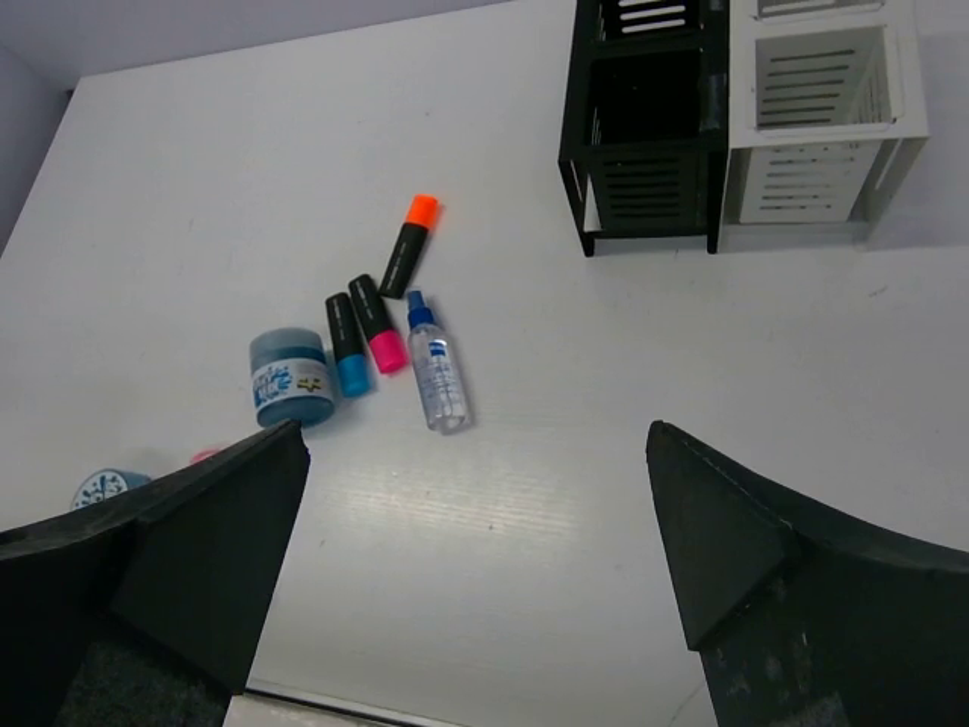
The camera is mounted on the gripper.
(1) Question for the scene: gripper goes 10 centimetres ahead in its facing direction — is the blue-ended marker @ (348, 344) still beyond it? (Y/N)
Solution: Y.
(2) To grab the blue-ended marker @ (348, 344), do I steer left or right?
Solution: Left.
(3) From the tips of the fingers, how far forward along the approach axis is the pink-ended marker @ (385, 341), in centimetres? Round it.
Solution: 27 centimetres or so.
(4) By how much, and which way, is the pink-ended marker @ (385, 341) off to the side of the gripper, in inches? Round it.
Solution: For the pink-ended marker @ (385, 341): 4 inches to the left.
